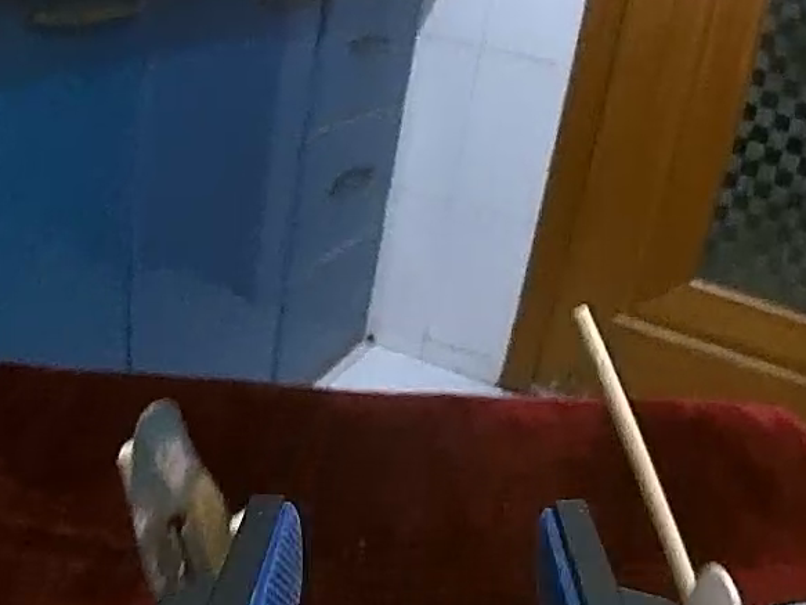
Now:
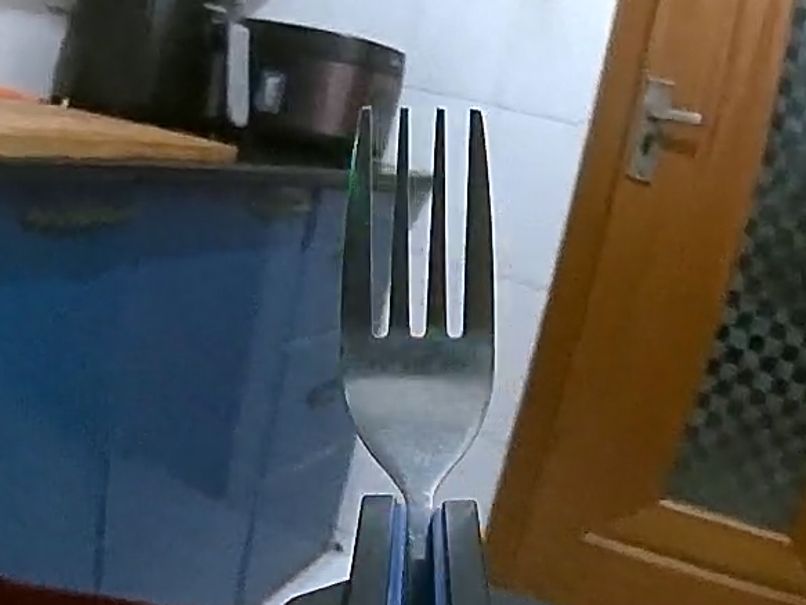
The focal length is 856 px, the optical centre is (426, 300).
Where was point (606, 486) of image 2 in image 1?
[635, 268]
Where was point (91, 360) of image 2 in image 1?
[110, 159]
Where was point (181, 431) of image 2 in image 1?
[206, 226]
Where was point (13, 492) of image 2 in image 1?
[39, 299]
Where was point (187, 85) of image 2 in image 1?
out of view
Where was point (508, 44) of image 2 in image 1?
out of view
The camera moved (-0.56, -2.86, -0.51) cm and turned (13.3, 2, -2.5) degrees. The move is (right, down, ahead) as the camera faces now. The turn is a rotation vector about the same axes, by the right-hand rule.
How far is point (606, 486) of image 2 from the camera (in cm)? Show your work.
In image 1: (635, 268)
Lens distortion: small
Without the rotation = (635, 268) rotated by (-13.3, -2, 2.5) degrees = (604, 477)
Parallax in y = 477 − 486 = -9 px, too small to triangulate
Depth ≈ 152.3 cm
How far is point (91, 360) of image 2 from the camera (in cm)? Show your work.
In image 1: (110, 159)
Lens distortion: too large to triangulate
Depth ≈ 84.0 cm
